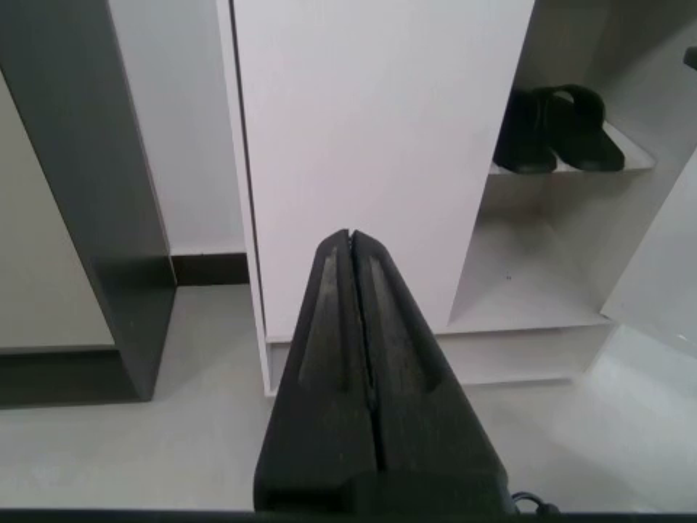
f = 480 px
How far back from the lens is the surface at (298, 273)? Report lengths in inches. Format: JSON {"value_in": 21.6}
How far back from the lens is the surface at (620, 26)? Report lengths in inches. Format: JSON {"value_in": 25.6}
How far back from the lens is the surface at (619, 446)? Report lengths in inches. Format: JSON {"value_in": 27.5}
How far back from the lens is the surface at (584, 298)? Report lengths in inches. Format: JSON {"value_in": 27.7}
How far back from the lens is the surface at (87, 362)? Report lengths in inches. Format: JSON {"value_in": 27.6}
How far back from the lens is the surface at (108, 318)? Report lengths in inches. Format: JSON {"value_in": 22.2}
